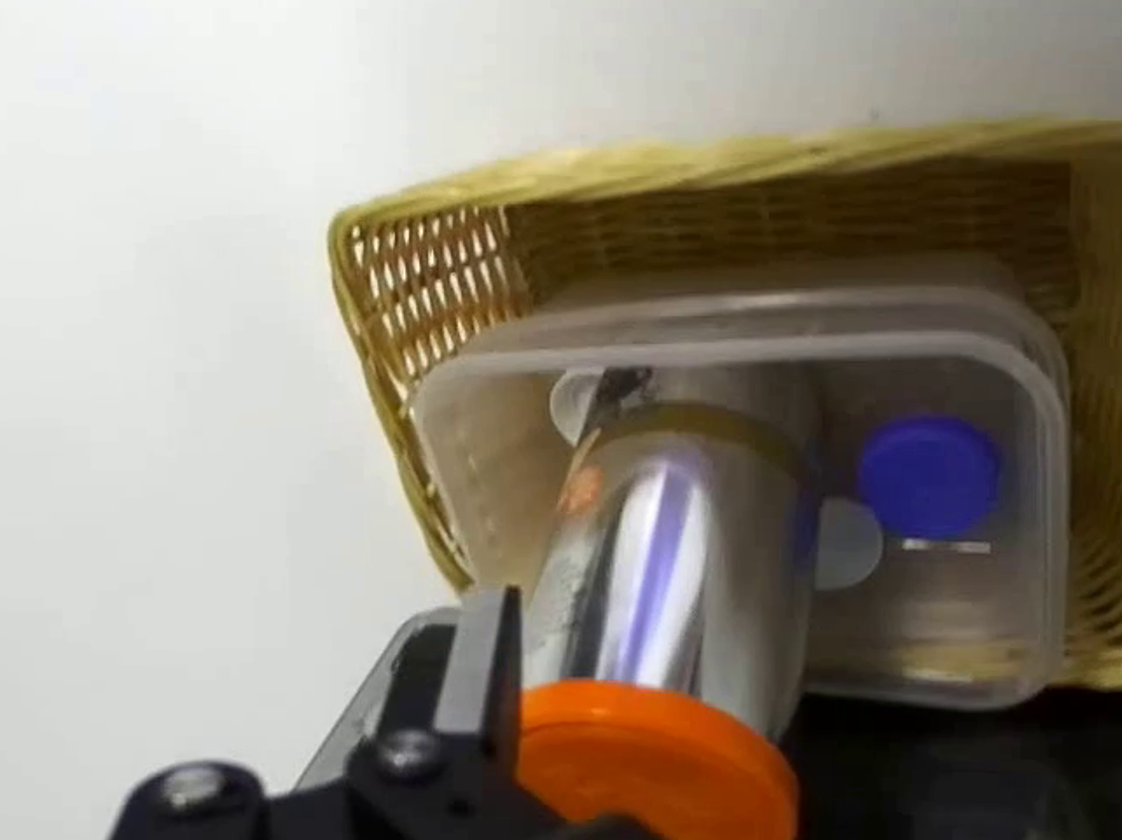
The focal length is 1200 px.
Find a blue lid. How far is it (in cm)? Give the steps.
Location: (932, 461)
Edge pixels: (857, 477), (998, 477)
Apparent size = 998 − 857 = 141 px
Physical size ≈ 3.9 cm
Depth = focal length × physical size / apparent size = 1200 × 3.9 / 141 = 33.2 cm
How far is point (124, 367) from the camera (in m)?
0.51
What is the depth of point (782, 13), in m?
0.35
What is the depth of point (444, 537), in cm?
40.8
